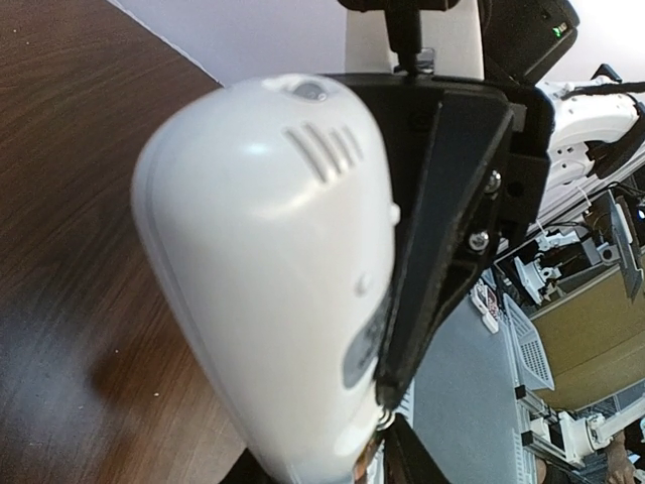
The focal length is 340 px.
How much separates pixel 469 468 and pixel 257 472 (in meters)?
0.47

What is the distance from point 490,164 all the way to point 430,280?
0.04 m

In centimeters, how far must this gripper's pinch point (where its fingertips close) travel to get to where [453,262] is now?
6.2

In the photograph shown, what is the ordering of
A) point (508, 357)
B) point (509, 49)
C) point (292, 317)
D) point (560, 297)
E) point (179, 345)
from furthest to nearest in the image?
point (560, 297) > point (508, 357) > point (179, 345) > point (509, 49) > point (292, 317)

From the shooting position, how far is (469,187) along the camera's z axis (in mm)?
68

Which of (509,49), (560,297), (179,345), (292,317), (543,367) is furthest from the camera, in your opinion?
(560,297)

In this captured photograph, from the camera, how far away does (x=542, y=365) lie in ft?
3.02

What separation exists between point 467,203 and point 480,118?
0.088 feet

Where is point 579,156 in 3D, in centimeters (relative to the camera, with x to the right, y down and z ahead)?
(28.3, -10.9, 30.5)

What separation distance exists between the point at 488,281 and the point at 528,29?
860 mm

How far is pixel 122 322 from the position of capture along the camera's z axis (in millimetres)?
218

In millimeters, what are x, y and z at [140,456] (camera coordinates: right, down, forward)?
(-128, 137, 175)

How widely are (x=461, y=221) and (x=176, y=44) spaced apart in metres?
0.65

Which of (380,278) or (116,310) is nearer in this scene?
(380,278)

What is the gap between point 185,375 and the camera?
23.3 cm

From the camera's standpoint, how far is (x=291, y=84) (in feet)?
0.12

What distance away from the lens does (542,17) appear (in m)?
0.11

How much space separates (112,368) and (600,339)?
9.367 ft

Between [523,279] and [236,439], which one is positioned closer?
[236,439]

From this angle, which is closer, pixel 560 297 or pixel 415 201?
pixel 415 201

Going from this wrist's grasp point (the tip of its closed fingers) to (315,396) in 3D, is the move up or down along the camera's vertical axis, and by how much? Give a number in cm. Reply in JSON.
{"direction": "up", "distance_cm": 3.4}

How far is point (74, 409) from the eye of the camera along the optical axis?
0.16 m

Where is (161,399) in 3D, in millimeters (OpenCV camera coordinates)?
(-123, 107, 209)

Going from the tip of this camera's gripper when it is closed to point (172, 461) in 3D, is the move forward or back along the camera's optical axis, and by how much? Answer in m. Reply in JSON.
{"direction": "forward", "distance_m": 0.095}

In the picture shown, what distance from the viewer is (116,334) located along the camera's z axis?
21.0cm

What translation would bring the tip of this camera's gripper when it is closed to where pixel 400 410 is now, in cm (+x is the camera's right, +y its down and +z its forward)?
(8.1, 13.5, 27.4)

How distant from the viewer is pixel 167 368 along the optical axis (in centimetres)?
22.5
